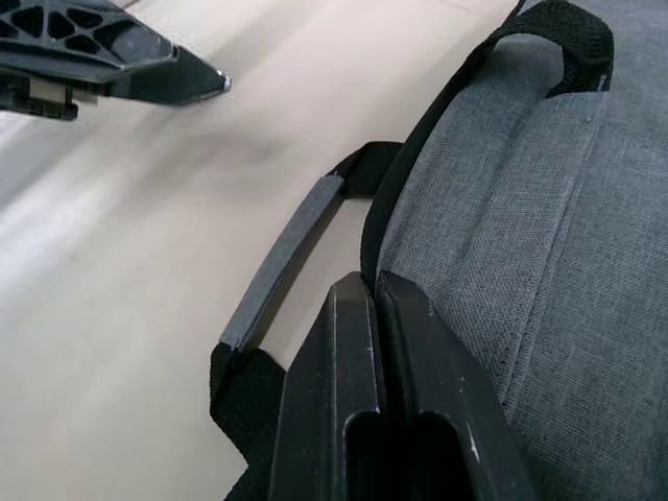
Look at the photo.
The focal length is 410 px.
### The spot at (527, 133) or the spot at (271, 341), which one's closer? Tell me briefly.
The spot at (527, 133), by the look of it.

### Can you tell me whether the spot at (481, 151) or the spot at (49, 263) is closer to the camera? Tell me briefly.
The spot at (481, 151) is nearer.

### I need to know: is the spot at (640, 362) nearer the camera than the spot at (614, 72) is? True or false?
true

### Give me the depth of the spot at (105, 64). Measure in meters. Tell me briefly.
Around 0.136 m.

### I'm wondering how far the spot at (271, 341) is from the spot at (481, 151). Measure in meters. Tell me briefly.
Straight line: 0.112 m.

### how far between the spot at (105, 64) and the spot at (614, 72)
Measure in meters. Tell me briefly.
0.161 m or so.

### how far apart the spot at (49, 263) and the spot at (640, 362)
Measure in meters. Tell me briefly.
The distance is about 0.264 m.

